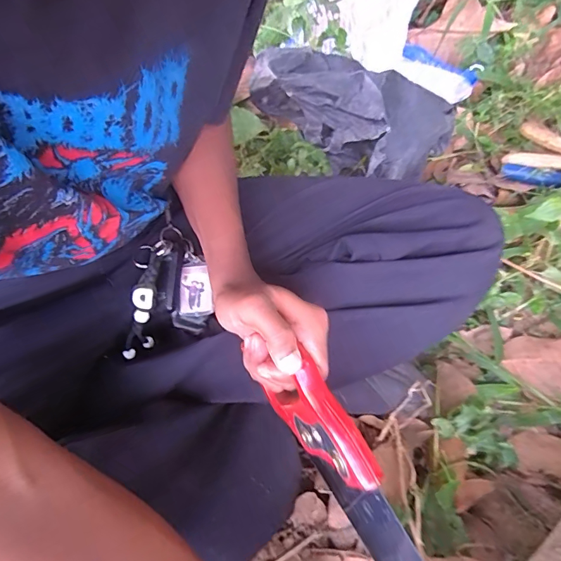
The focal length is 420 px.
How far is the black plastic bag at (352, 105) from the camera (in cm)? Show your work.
Edges: (249, 86), (447, 145)
Physical size ≈ 29.7 cm
Size in pixels = √((447 − 249)² + (145 − 86)²) = 207 px
Depth = focal length × physical size ÷ size in pixels = 420 × 29.7 ÷ 207 = 60.3 cm
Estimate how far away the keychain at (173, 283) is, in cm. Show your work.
Edges: (167, 207), (147, 351)
Physical size ≈ 14.6 cm
Size in pixels = √((167 − 147)² + (351 − 207)²) = 145 px
Depth = focal length × physical size ÷ size in pixels = 420 × 14.6 ÷ 145 = 42.3 cm
